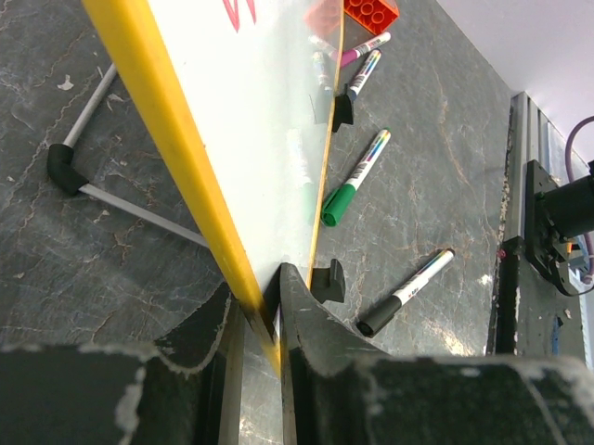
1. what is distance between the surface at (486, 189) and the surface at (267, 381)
about 14.6 inches
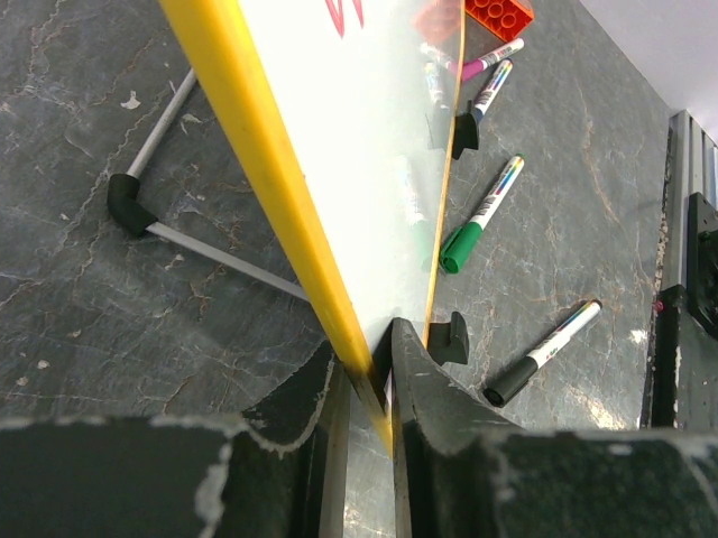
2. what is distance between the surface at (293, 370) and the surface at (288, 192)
about 6.0 inches
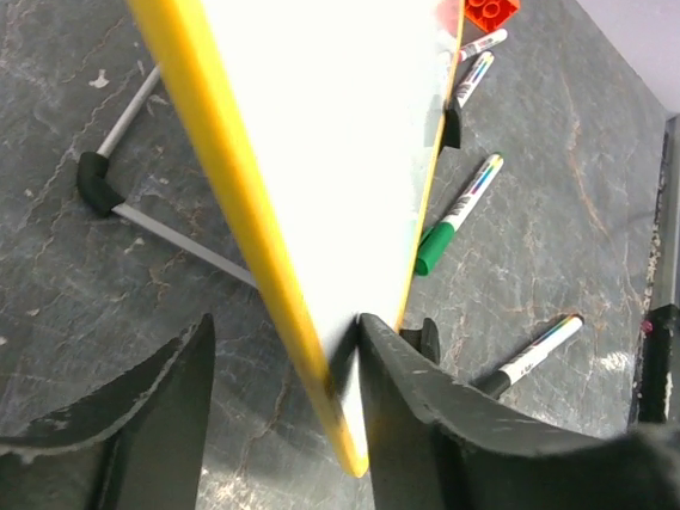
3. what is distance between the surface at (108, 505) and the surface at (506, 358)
about 10.7 inches
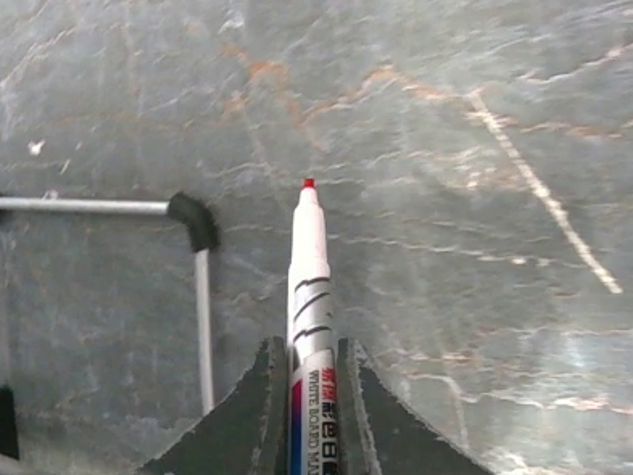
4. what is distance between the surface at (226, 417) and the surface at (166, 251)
about 7.5 inches
